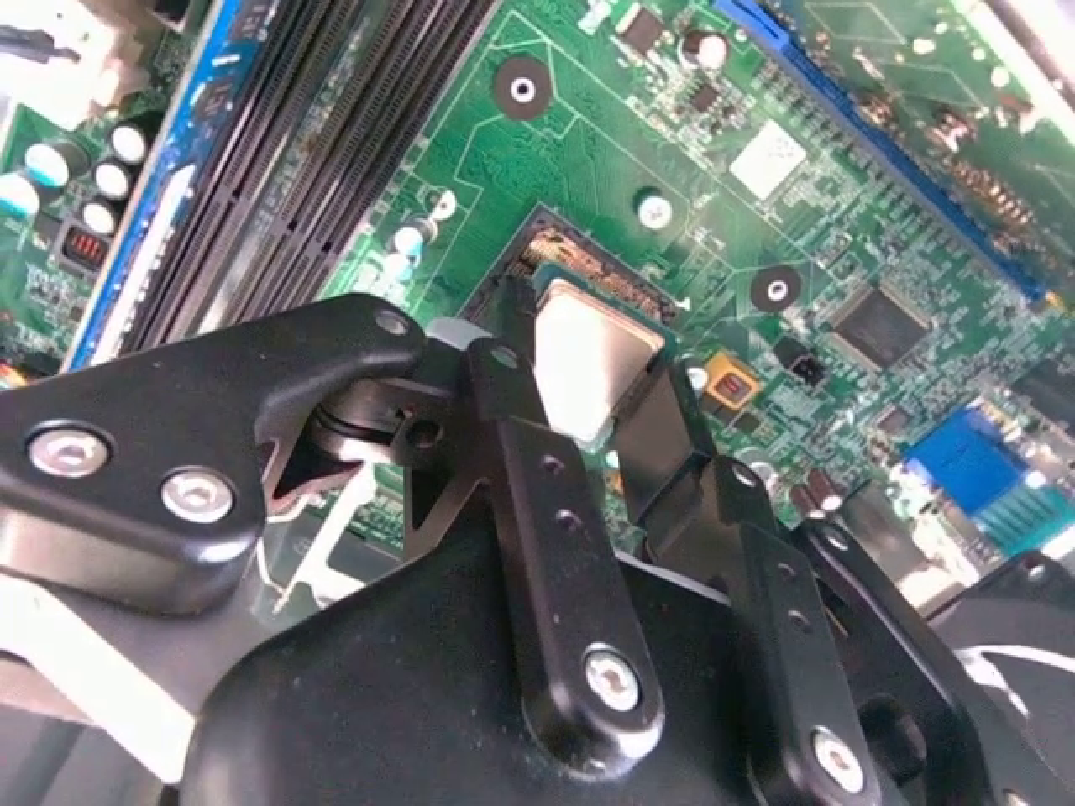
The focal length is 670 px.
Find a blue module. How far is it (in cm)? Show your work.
Pixel: (961, 457)
Endpoints: (941, 486), (1000, 438)
Apparent span = √((1000 - 941)² + (486 - 438)²) = 76 px
True span ≈ 2.0 cm
Distance = focal length · true span / apparent span = 670 · 2.0 / 76 = 17.6 cm
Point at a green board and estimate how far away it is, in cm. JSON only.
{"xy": [622, 130], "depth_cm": 14.0}
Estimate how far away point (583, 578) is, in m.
0.08
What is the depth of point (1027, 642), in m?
0.13
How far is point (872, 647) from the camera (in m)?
0.11
